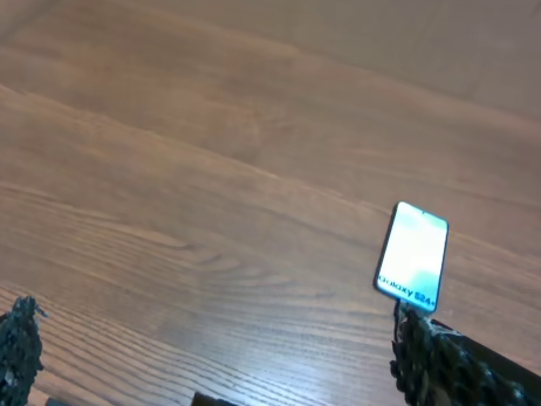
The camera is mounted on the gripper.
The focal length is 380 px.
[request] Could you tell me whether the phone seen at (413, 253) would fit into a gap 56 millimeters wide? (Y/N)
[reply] N
